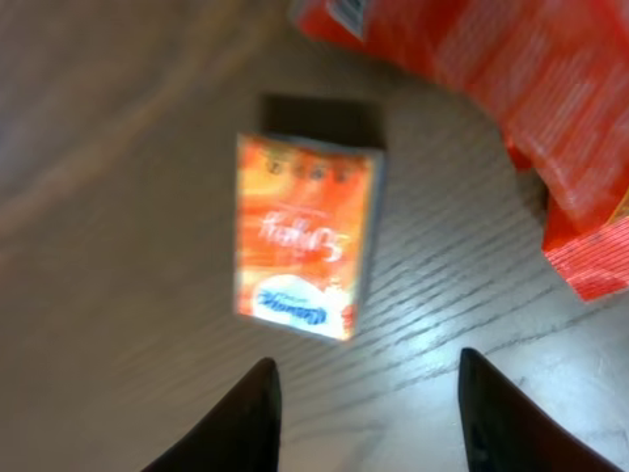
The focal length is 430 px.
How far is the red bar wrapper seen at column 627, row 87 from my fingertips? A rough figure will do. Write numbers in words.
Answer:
ten centimetres
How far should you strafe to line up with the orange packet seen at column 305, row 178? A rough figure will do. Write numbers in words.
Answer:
left two centimetres
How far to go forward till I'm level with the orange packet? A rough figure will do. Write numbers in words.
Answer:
seven centimetres
